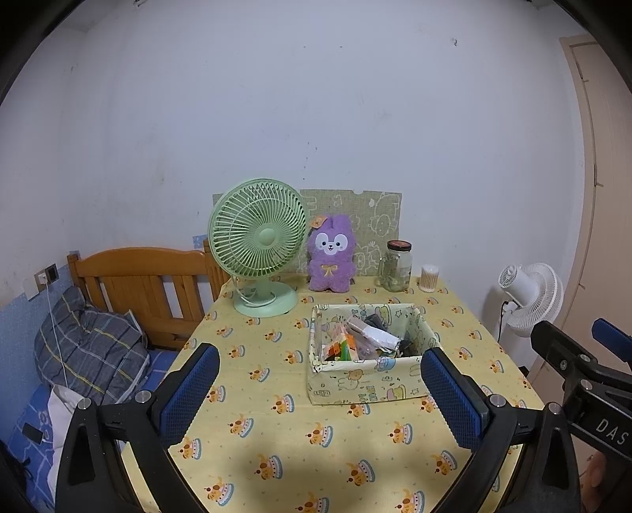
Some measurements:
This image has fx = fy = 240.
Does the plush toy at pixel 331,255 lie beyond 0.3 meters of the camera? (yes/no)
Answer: Yes.
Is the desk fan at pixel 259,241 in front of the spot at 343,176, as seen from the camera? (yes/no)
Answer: Yes.
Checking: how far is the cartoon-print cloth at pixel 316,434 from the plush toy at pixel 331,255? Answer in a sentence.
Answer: A string stretched from the cartoon-print cloth at pixel 316,434 to the plush toy at pixel 331,255 would measure 47.5 centimeters.
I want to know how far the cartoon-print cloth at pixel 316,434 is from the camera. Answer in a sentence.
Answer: The cartoon-print cloth at pixel 316,434 is at a depth of 29.2 centimeters.
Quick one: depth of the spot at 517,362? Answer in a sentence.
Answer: The distance between the lens and the spot at 517,362 is 103.4 centimeters.
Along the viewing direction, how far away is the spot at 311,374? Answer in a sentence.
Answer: Relative to the camera, the spot at 311,374 sits at a depth of 30.7 centimeters.
